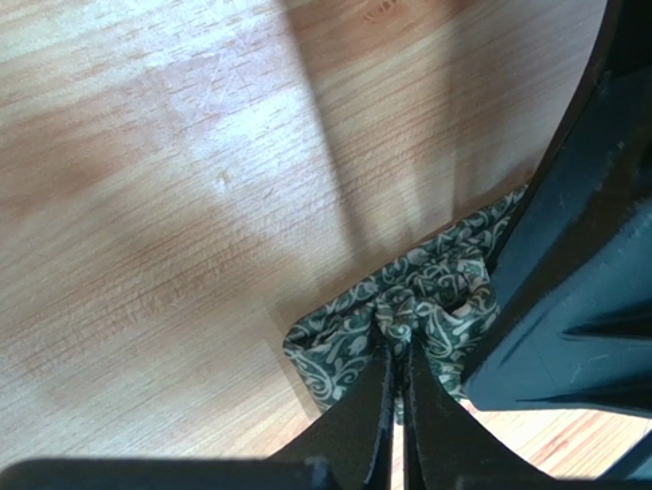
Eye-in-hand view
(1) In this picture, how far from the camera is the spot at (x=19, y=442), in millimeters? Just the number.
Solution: 123
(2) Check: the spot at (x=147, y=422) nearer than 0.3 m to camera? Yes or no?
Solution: Yes.
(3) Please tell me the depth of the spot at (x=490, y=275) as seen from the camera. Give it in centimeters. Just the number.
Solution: 15.2
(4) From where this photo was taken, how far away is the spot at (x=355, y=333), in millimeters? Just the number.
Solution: 141
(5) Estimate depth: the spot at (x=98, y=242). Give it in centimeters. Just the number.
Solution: 11.4
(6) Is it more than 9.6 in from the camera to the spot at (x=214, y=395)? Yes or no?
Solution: No.
